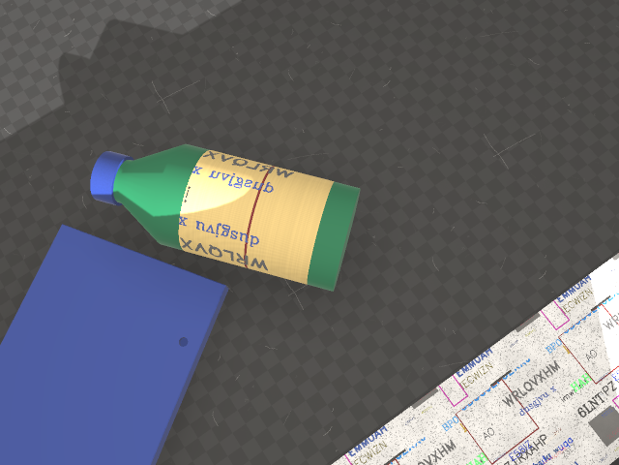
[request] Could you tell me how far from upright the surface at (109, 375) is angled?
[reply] 90 degrees
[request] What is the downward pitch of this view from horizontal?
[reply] 74 degrees
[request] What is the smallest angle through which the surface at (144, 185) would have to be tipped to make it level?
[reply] 33 degrees
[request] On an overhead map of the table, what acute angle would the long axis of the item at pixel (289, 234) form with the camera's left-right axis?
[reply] 16 degrees
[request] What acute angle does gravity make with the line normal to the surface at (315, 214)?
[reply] 1 degree
